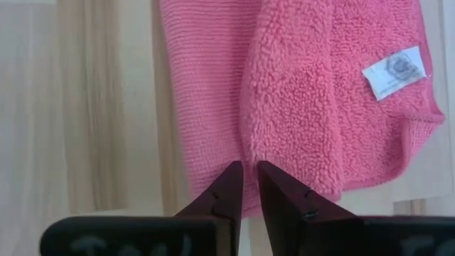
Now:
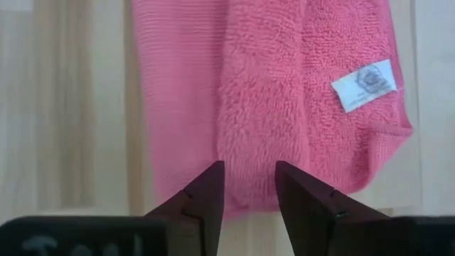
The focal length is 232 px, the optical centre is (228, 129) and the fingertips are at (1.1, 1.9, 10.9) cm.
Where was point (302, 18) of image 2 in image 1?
[331, 5]
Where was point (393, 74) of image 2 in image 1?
[422, 61]
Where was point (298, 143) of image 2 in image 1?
[328, 133]
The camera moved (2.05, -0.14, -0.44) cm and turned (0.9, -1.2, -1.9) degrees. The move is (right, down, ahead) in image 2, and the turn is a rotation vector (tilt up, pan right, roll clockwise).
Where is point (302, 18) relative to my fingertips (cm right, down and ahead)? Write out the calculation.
Match in image 1: (331, 5)
Lens distortion: small
Corrected for the turn = (331, 5) rotated by (-0.9, 1.2, 1.9) degrees = (340, 12)
Parallax in x = 340 - 302 = 38 px
Pixels from centre = 340 - 228 = 112 px
Depth = (focal length × move right - pixels from centre × move ahead) / parallax = (232 × 2.05 - 112 × (-0.44)) / 38 = (475.6 - (-49.28)) / 38 = 524.88 / 38 = 13.8 cm
Right of the camera = (x - centre x) × depth / focal length = (302 - 228) × 13.8 / 232 = 4.4 cm
Down from the camera = (y - centre y) × depth / focal length = (18 - 129) × 13.8 / 232 = -6.6 cm
From the fingertips = (right, down, depth) - fingertips = (4.4, -6.6, 13.8) - (1.1, 1.9, 10.9) = (3.3, -8.5, 2.9) cm
Between the fingers? no
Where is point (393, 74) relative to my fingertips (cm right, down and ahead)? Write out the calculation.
Match in image 1: (422, 61)
Lens distortion: small
Corrected for the turn = (422, 61) rotated by (-0.9, 1.2, 1.9) degrees = (432, 70)
Parallax in x = 432 - 393 = 39 px
Pixels from centre = 432 - 228 = 204 px
Depth = (focal length × move right - pixels from centre × move ahead) / parallax = (232 × 2.05 - 204 × (-0.44)) / 39 = (475.6 - (-89.76)) / 39 = 565.36 / 39 = 14.5 cm
Right of the camera = (x - centre x) × depth / focal length = (393 - 228) × 14.5 / 232 = 10.3 cm
Down from the camera = (y - centre y) × depth / focal length = (74 - 129) × 14.5 / 232 = -3.4 cm
From the fingertips = (right, down, depth) - fingertips = (10.3, -3.4, 14.5) - (1.1, 1.9, 10.9) = (9.2, -5.3, 3.6) cm
Between the fingers? no
